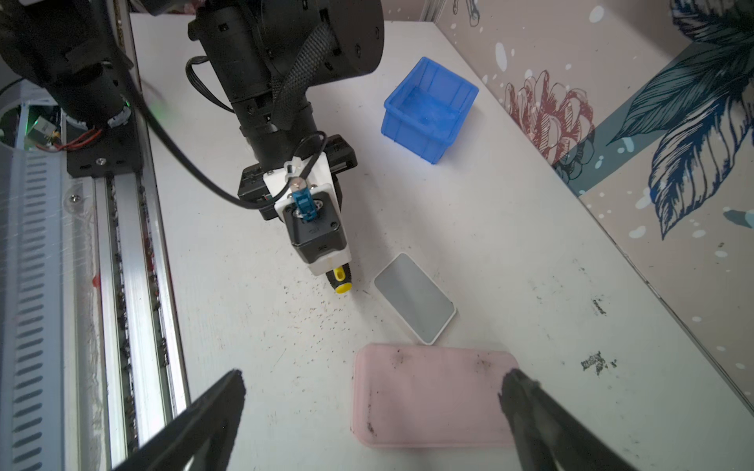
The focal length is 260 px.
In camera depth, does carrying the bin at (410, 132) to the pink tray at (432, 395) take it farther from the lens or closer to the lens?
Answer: closer
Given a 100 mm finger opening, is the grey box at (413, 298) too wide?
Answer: no
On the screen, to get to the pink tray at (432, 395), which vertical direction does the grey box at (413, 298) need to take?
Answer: down
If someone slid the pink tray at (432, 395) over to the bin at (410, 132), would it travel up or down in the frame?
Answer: up
